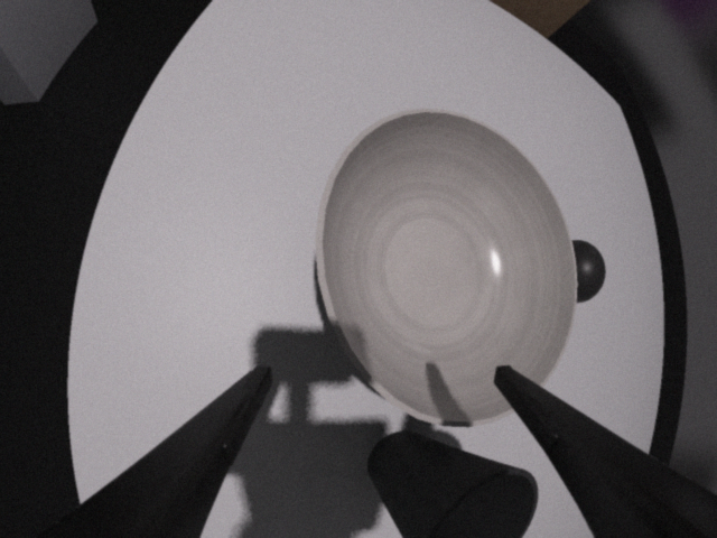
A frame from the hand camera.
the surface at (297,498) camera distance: 15 cm
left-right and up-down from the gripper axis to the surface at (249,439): 7 cm left / 7 cm down
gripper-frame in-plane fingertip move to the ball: 18 cm right / 2 cm up
